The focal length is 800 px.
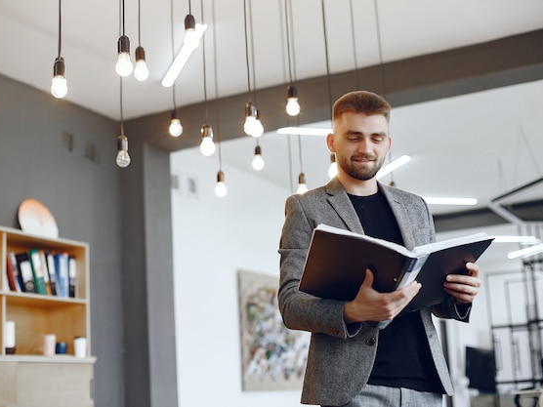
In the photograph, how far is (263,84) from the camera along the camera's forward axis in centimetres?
577

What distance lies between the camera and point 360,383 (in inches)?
71.1

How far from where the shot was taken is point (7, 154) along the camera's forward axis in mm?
5106

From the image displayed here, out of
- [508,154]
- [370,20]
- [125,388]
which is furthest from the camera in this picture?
[508,154]

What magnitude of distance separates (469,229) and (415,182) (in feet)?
6.27

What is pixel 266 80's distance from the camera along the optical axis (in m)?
5.70

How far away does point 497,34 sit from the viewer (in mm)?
5126

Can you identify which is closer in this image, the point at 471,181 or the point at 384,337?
the point at 384,337

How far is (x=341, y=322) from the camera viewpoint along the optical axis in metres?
1.77

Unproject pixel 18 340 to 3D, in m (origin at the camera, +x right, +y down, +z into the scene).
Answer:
(-1.56, 0.84, 4.95)

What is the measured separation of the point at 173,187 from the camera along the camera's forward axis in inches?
271

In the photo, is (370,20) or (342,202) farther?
(370,20)

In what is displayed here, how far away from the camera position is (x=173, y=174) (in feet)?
22.7

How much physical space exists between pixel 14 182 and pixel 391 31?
256cm

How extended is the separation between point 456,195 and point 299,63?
4846 mm

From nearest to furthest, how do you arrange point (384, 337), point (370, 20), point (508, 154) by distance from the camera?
point (384, 337) < point (370, 20) < point (508, 154)

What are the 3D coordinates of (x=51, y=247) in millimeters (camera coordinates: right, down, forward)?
(-1413, 282, 5155)

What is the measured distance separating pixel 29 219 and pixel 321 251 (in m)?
3.77

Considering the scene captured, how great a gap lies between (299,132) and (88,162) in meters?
1.56

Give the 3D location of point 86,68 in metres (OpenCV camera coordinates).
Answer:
(-1.20, -0.87, 5.21)

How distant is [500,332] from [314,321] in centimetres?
1362

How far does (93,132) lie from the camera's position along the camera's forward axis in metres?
5.92
